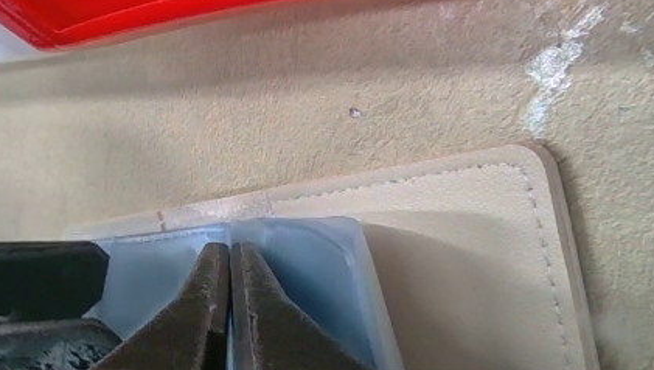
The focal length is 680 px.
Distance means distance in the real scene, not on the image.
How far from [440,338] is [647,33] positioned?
6.0cm

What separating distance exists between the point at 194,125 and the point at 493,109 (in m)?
0.074

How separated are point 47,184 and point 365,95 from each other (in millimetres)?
133

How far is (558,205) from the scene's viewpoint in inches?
4.11

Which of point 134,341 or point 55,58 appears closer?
point 134,341

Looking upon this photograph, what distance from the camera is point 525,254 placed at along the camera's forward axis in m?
0.110

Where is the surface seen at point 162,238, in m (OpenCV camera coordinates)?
(-0.042, 0.014, 0.168)

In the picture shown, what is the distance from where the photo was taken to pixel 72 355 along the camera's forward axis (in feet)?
0.422

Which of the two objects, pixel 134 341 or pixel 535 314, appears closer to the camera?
pixel 134 341

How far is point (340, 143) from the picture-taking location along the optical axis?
129 mm

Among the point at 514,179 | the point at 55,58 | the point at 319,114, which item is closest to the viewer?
the point at 514,179

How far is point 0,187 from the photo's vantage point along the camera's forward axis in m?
0.237

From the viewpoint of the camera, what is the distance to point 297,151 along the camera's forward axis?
0.449ft

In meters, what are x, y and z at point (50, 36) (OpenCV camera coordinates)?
(-0.053, -0.028, 0.123)

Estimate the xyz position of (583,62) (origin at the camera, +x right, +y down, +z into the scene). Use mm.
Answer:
(35, -17, 99)

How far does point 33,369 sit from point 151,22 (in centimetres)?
7.2

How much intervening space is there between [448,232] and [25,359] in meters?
0.083

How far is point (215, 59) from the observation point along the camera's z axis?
0.483 feet

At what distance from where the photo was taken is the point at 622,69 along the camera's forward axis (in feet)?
0.314

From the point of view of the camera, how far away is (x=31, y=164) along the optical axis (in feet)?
0.708

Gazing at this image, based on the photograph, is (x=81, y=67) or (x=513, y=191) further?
(x=81, y=67)

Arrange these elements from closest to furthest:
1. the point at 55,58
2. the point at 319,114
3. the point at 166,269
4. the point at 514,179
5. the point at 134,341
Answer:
1. the point at 134,341
2. the point at 514,179
3. the point at 319,114
4. the point at 166,269
5. the point at 55,58

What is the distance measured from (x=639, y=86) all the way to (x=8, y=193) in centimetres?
21.0
